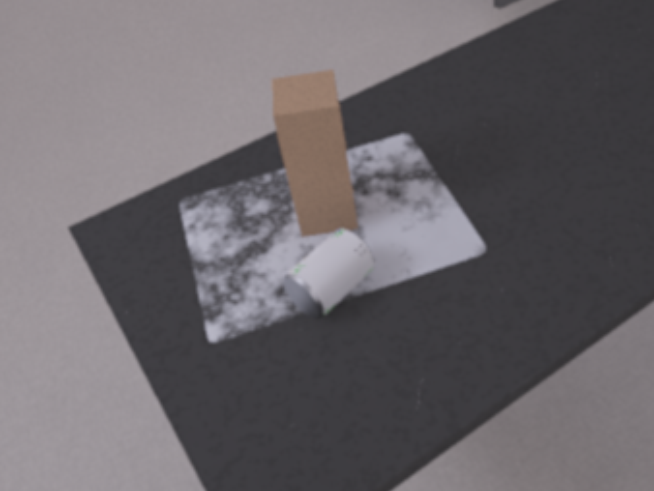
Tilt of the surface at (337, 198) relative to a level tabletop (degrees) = 90
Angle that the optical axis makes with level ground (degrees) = 45
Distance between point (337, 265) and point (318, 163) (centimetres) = 14.9
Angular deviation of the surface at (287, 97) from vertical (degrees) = 90
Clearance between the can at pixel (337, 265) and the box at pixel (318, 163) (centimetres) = 5.2
